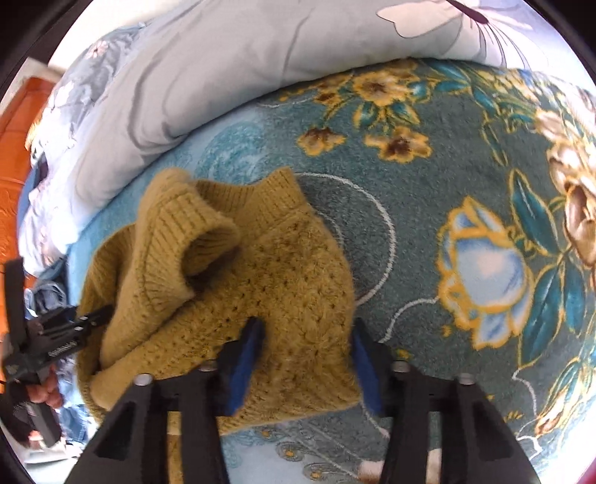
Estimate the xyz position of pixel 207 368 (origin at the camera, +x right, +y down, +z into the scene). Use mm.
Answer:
(-34, 39, 71)

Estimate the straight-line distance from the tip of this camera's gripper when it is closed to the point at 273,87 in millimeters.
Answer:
163

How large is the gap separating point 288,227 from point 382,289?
0.055 metres

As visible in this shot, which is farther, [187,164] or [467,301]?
[187,164]

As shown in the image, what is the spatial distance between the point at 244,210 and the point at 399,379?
0.113 meters

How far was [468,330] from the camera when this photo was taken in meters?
0.088

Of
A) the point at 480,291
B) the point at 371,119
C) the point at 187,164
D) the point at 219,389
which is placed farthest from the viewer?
the point at 187,164

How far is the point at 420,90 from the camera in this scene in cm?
10.2

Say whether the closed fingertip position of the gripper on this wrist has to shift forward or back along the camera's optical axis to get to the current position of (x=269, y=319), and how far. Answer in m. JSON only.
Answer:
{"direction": "back", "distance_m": 0.023}

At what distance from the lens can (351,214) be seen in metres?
0.112

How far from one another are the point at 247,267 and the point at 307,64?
143mm

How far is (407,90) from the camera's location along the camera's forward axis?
0.105 meters

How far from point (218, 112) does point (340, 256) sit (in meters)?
0.150

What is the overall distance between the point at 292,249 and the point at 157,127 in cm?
16.5

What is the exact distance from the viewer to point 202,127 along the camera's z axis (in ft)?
0.507

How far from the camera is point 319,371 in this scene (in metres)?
0.095

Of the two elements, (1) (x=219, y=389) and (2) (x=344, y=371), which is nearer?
(1) (x=219, y=389)

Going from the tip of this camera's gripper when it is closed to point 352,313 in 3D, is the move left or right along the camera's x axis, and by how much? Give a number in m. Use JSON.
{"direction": "right", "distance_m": 0.022}

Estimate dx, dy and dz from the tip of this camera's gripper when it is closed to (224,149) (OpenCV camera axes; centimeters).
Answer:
(-5.5, -11.4, 1.3)

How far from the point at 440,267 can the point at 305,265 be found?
0.216 ft

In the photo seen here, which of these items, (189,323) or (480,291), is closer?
(480,291)

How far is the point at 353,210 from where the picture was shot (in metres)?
0.112

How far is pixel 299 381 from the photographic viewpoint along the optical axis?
3.73 inches

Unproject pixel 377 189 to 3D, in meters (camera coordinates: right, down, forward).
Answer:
(0.039, -0.036, 0.109)

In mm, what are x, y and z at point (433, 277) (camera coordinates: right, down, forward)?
(63, 9, 97)

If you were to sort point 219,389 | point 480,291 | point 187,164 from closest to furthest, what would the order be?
1. point 219,389
2. point 480,291
3. point 187,164

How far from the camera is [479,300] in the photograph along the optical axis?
8.7cm
